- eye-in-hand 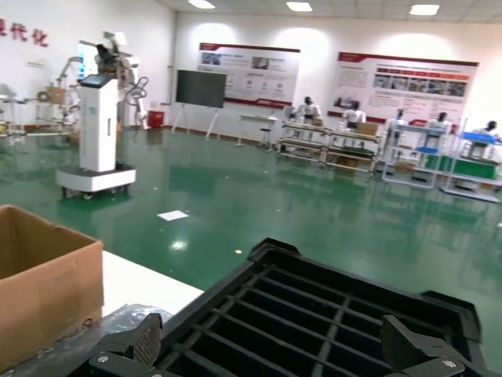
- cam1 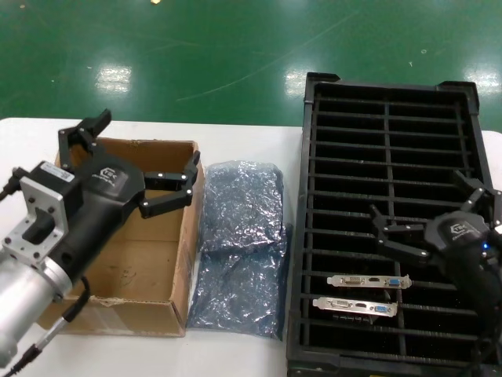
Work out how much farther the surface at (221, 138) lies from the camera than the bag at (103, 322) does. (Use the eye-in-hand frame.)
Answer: Roughly 26.5 ft.
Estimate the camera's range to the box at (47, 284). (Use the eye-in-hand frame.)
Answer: It's roughly 1.3 ft from the lens.
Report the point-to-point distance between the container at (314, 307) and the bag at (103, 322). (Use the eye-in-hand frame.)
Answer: Close to 1.2 ft.
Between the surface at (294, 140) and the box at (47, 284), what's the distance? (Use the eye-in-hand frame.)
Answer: Roughly 23.2 ft in a straight line.
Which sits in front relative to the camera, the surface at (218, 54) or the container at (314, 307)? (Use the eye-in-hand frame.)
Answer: The container at (314, 307) sits closer.
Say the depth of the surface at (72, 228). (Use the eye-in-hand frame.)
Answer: Close to 8.2 ft.
